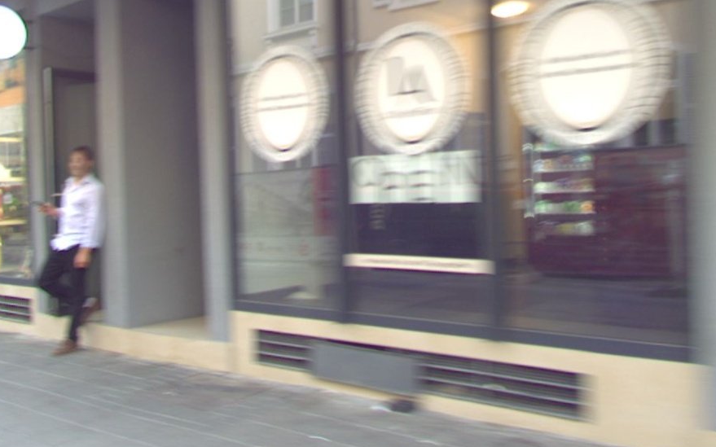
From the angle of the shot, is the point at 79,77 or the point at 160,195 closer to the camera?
the point at 160,195

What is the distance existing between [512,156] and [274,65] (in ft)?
6.56

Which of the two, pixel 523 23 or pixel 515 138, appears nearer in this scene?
pixel 515 138

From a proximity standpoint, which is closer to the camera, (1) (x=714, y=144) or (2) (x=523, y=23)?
(1) (x=714, y=144)

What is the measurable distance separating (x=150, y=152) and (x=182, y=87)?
0.69 meters

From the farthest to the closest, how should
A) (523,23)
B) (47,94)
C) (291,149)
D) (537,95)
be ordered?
(523,23) > (47,94) > (291,149) > (537,95)

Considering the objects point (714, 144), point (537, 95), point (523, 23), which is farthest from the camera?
point (523, 23)

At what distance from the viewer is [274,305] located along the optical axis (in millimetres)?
6314

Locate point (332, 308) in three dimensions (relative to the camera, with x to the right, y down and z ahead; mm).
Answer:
(-193, 613, 6032)

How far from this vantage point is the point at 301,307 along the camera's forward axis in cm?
654

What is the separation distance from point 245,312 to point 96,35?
384 centimetres

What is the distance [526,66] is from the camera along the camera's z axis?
443 centimetres

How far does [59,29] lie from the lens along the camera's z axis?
7919 millimetres

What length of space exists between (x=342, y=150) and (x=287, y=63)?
806 mm

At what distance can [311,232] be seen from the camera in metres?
6.83

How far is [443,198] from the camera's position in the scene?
494 centimetres

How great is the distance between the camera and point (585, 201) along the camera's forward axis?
423cm

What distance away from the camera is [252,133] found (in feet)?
19.5

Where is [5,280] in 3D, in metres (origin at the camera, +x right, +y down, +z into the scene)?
(-3.73, 0.58, 8.53)

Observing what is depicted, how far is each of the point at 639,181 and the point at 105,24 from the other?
6.54 meters

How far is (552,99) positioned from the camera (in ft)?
14.4

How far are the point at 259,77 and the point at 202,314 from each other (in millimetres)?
2403

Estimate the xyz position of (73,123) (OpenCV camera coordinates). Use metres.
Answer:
(-3.16, -1.08, 8.92)
